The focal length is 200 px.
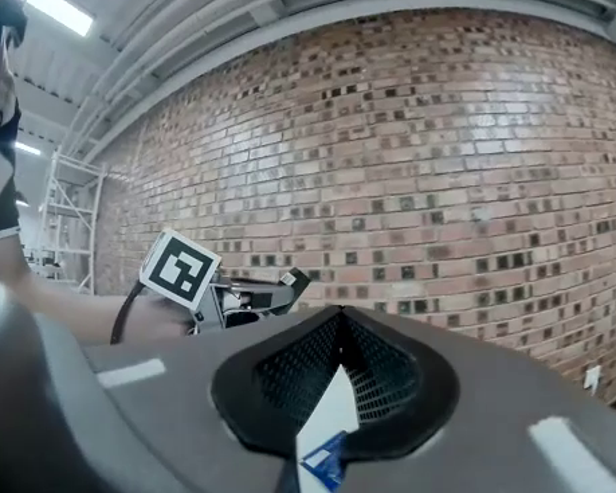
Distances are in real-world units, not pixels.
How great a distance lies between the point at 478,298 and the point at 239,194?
1057 millimetres

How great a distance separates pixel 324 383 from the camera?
98 mm

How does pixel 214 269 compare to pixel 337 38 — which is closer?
pixel 214 269

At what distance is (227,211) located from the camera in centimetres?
94.5

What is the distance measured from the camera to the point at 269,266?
33.36 inches

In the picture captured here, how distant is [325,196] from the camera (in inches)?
29.59

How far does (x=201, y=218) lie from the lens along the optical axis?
1.018 meters

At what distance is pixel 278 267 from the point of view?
829 millimetres

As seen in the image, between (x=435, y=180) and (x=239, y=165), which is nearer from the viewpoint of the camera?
(x=435, y=180)

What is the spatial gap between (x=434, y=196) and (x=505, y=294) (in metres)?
0.434

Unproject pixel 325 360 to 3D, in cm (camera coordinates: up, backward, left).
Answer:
(-5.8, -9.9, -0.7)

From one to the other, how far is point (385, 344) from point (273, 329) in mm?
47

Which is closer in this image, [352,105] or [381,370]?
[381,370]

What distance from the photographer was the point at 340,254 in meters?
0.729

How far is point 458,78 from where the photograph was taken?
20.32 inches

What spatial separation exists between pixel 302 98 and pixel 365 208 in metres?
0.619

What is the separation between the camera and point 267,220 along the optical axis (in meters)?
0.852

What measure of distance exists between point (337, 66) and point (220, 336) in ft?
3.672

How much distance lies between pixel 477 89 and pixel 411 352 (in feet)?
3.341

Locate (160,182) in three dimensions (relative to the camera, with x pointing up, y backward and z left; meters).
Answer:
(0.395, -1.220, 1.024)

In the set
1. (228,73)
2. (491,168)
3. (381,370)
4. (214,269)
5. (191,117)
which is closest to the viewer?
(381,370)

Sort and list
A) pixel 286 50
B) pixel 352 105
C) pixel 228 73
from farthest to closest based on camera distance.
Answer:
pixel 228 73 > pixel 286 50 > pixel 352 105

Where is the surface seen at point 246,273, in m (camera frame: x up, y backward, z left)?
(-0.119, -0.894, 0.269)
